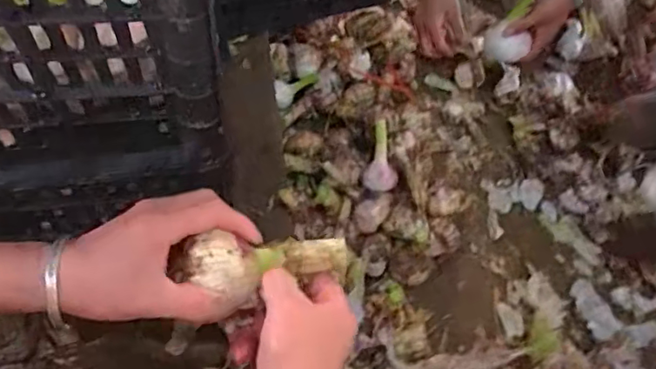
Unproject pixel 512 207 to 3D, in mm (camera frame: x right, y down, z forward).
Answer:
(277, 35, 839)

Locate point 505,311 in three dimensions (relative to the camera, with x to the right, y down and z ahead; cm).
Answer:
(23.7, 17.0, 74.3)

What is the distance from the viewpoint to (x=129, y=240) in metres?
0.337

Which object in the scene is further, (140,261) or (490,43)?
(490,43)

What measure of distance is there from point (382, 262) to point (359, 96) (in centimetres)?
25.0

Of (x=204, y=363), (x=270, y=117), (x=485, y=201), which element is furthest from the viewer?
(x=485, y=201)

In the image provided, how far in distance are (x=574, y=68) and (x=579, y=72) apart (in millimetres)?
11

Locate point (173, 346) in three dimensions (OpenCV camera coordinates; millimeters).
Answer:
(-161, 169, 581)

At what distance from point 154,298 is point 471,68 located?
73.0 cm

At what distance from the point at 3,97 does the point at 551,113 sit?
80.1 centimetres

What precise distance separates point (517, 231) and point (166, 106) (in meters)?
0.599

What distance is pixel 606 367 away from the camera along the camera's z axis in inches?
28.60

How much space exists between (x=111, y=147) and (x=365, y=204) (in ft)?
1.118

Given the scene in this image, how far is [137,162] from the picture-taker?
0.436m

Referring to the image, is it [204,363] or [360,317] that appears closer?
[204,363]

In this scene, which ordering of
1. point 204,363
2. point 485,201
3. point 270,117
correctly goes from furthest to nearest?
point 485,201, point 270,117, point 204,363

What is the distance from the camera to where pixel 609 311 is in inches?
30.99

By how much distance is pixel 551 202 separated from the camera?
861mm

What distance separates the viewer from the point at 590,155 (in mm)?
882

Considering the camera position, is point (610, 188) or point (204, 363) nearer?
point (204, 363)

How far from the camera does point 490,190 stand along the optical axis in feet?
2.774

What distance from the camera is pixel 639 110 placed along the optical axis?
905mm

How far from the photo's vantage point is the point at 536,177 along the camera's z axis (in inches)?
34.34
